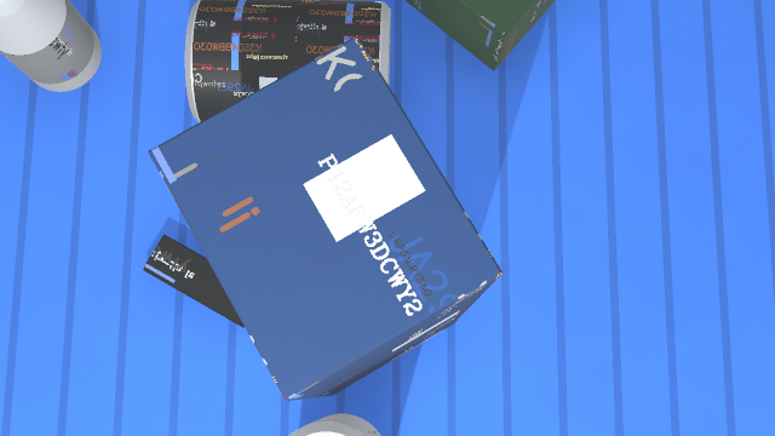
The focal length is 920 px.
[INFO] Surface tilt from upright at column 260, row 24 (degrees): 75 degrees
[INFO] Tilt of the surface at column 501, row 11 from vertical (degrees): 90 degrees
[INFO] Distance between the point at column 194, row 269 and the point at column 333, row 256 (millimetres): 249 millimetres
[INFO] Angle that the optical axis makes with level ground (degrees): 80 degrees
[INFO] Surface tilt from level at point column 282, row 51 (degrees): 9 degrees
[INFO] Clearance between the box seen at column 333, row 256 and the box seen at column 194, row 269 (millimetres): 5 millimetres
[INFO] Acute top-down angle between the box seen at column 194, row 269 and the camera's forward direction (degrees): 59 degrees
